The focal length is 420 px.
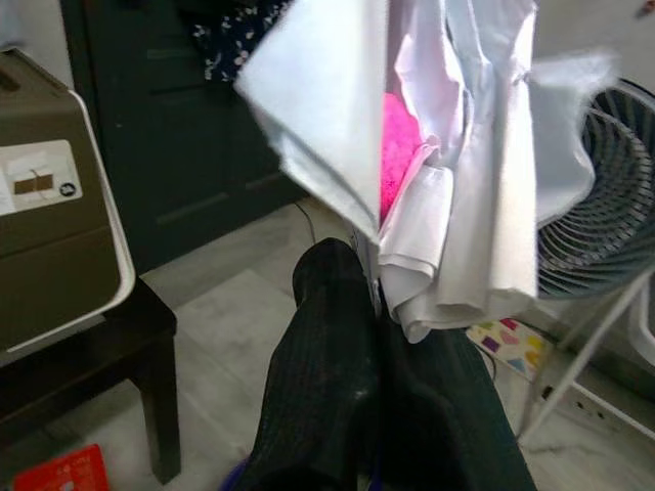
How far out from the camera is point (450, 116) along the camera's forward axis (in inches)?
2.86

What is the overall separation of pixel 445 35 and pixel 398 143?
0.073 ft

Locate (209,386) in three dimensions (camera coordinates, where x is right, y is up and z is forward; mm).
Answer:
(-255, -312, 895)

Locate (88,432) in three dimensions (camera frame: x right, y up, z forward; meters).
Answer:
(-0.465, -0.371, 0.807)

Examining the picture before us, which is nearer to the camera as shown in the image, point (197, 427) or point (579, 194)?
point (579, 194)

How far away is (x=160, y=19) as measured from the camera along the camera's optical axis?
0.84m

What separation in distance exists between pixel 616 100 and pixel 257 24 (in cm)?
77.0

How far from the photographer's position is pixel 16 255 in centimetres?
32.0

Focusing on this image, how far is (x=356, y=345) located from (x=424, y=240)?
0.74 inches

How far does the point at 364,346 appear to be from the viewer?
0.06 metres

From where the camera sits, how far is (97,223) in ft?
1.18

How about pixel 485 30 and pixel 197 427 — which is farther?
pixel 197 427

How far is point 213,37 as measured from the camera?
35.15 inches

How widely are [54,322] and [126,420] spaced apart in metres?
0.57

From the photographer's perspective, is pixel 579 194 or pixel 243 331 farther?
pixel 243 331

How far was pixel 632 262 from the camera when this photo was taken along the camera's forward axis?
0.45 metres

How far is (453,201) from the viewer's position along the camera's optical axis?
2.61 inches
